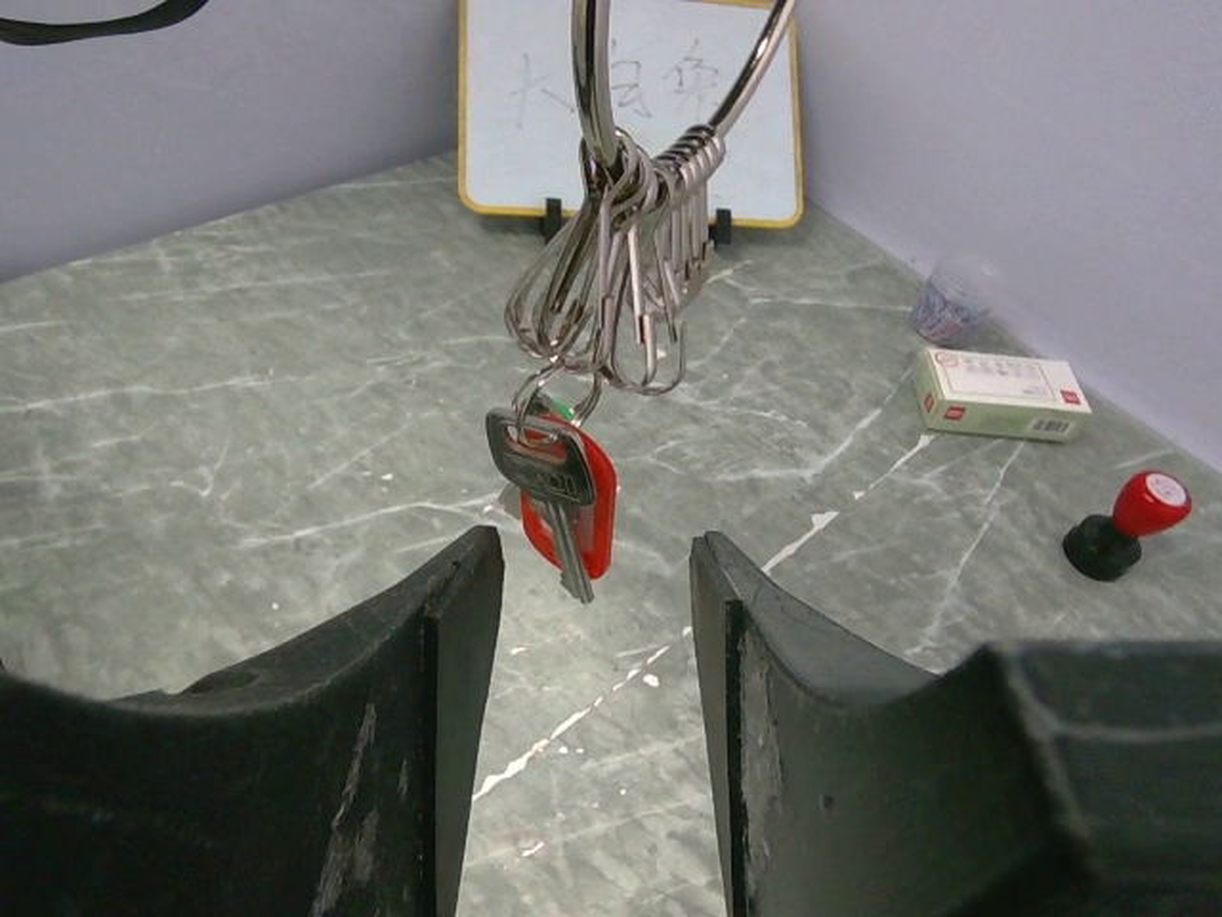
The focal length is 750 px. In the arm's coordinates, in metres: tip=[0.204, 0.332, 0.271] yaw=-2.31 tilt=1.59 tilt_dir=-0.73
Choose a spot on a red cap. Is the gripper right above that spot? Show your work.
Red cap: at (1152, 505)
Going straight down, the gripper lands at: (560, 855)
Gap right in the picture: about 0.335 m
Gap up in the picture: about 0.181 m
Picture right, in the arm's axes = (cos(yaw), sin(yaw)) = (cos(-2.31), sin(-2.31)) = (-0.674, -0.739)
Picture up, in the arm's axes = (-sin(yaw), cos(yaw)) = (0.739, -0.674)
Move = gap right * picture right + gap up * picture up = 0.335 * (-0.674, -0.739) + 0.181 * (0.739, -0.674) = (-0.092, -0.370) m
New position = tip + move = (0.204, 0.332) + (-0.092, -0.370) = (0.112, -0.038) m
Distance to move = sqrt((-0.092)^2 + (-0.370)^2) = 0.381 m
Lined up (within 0.02 m)? 0.381 >= 0.02, so no
